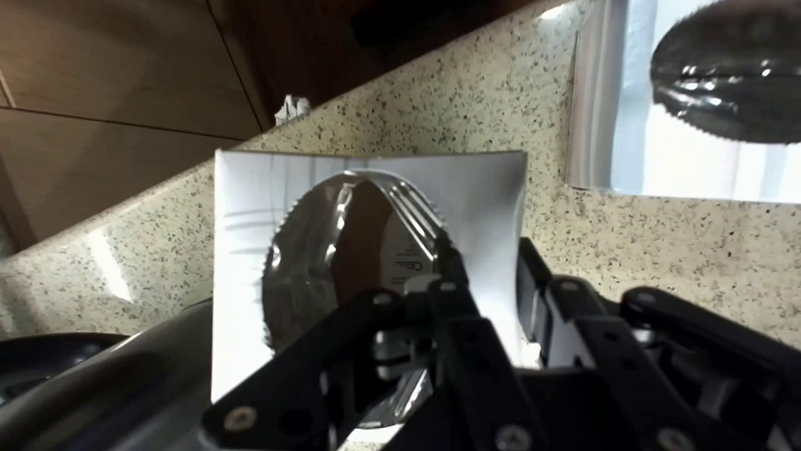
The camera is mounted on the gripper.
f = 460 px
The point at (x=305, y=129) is 0.000 m above the counter.
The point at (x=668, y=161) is 0.129 m above the counter.
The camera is 0.358 m above the counter.
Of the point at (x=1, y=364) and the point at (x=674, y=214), the point at (x=1, y=364) is higher.
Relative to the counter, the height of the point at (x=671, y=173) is 0.129 m.
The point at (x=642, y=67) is 0.129 m above the counter.
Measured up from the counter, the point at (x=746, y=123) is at 0.129 m.
